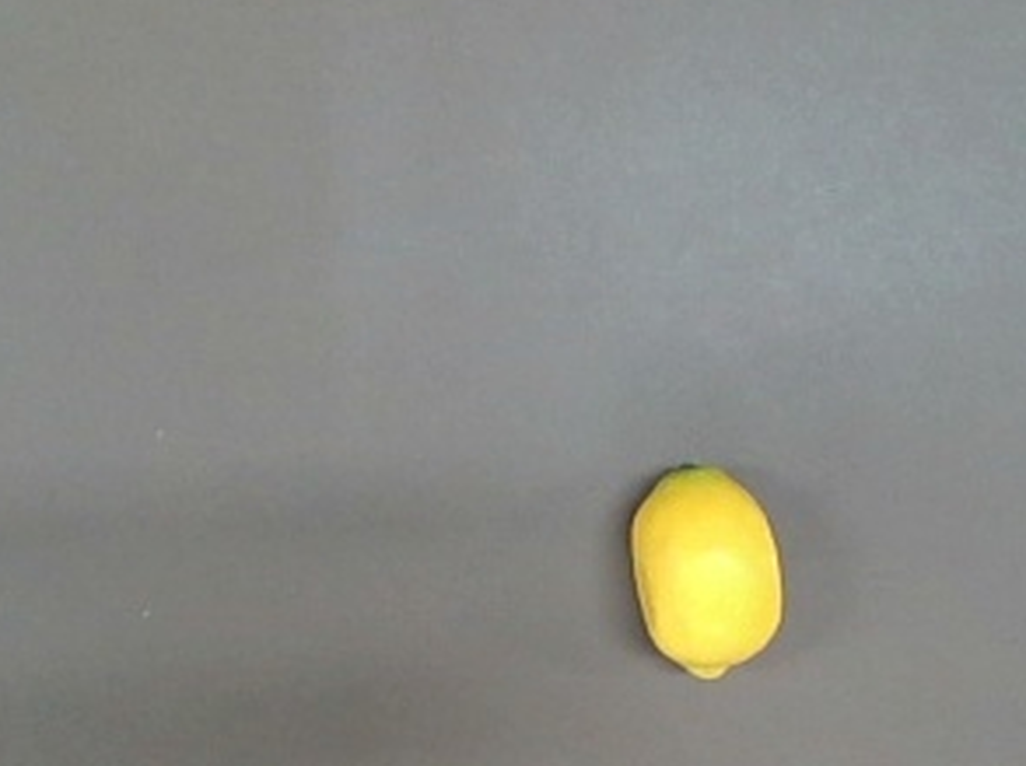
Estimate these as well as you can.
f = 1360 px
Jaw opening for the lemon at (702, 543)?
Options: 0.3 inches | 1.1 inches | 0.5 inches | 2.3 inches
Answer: 2.3 inches
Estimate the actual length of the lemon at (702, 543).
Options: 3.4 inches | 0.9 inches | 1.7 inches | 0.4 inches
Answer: 3.4 inches
